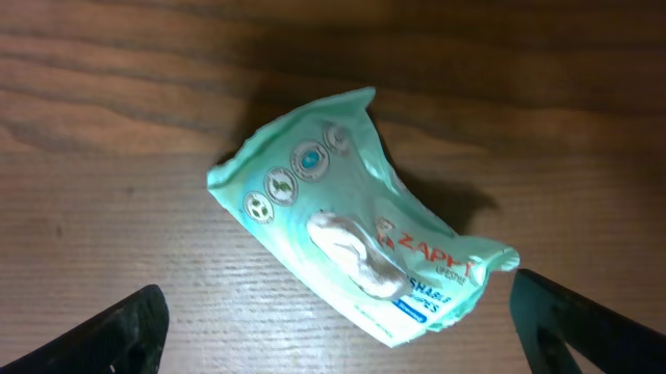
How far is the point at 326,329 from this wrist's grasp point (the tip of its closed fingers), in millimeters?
82

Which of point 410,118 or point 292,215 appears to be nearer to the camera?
point 292,215

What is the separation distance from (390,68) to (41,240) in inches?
6.92

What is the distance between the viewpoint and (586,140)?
6.20 inches

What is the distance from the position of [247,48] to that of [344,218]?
8.4 cm

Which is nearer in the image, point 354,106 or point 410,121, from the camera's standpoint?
point 354,106

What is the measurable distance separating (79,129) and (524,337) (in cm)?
18.2

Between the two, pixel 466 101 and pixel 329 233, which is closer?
pixel 329 233

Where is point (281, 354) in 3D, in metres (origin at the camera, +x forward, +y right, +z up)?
(0.169, -0.024, -0.085)

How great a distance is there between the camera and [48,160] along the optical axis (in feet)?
0.48

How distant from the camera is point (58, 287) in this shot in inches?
6.17

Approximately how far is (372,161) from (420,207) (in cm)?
3.3

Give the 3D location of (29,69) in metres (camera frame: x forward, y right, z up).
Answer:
(0.139, -0.125, 0.049)

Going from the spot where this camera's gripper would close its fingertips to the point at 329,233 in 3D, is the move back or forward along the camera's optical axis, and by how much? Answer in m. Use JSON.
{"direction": "forward", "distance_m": 0.025}

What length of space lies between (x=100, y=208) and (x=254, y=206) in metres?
0.08

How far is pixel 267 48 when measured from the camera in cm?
14.3

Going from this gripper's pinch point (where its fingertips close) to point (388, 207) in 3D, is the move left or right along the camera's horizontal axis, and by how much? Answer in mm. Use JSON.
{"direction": "right", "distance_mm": 24}

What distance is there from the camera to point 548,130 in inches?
6.13

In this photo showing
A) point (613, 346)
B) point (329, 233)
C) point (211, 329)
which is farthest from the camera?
point (211, 329)

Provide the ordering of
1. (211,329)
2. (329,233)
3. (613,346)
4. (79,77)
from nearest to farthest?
(613,346) → (329,233) → (79,77) → (211,329)

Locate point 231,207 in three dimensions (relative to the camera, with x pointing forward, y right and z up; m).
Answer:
(0.136, -0.040, -0.009)

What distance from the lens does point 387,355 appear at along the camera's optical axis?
0.563 feet

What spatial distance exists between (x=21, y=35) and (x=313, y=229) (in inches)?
5.66

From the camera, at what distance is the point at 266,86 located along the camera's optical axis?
0.479ft

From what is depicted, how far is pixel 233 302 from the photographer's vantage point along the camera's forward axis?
16.2 cm

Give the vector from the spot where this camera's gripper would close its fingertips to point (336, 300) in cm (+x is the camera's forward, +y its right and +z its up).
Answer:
(3.8, 0.3, -1.1)

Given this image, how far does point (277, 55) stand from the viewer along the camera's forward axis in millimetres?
144
